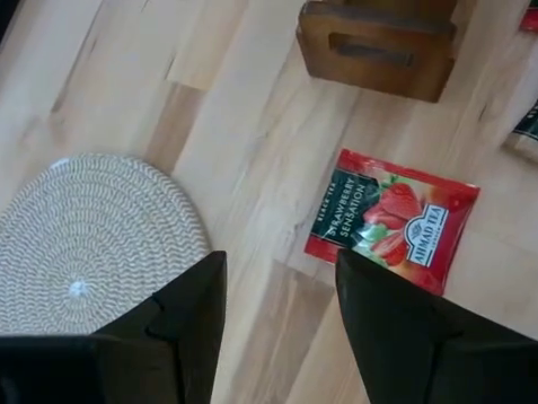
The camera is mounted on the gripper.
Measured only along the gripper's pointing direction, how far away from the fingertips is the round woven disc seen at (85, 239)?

~5.5 inches

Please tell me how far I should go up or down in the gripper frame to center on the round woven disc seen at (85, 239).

2.3 inches down

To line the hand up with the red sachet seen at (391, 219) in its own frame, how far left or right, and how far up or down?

2.7 inches right; 0.8 inches down

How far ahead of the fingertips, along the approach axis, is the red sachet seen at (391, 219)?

~3.6 inches

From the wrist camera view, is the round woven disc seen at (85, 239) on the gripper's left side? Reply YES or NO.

YES

